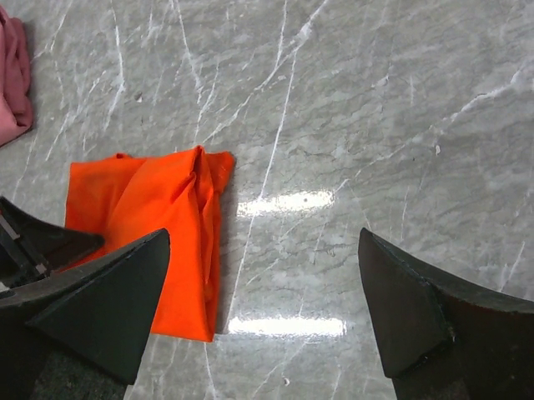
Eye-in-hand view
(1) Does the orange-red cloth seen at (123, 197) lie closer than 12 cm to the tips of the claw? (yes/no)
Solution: no
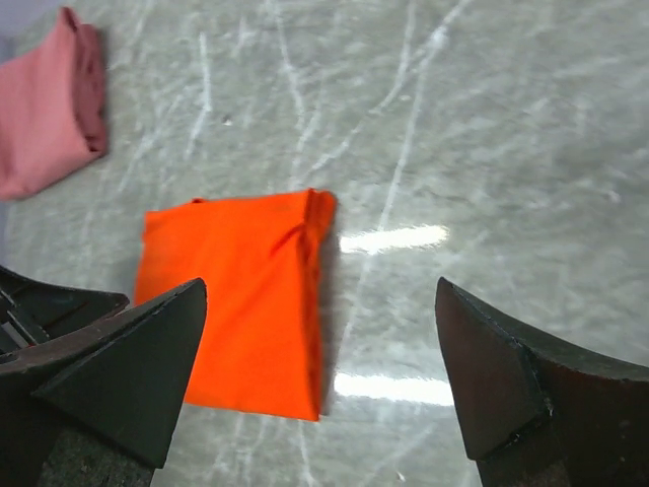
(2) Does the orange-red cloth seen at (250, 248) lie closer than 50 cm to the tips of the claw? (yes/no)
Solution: yes
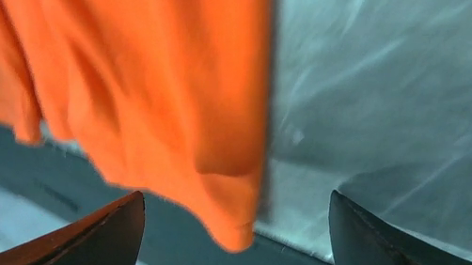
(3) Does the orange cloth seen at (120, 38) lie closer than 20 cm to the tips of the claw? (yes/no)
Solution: yes
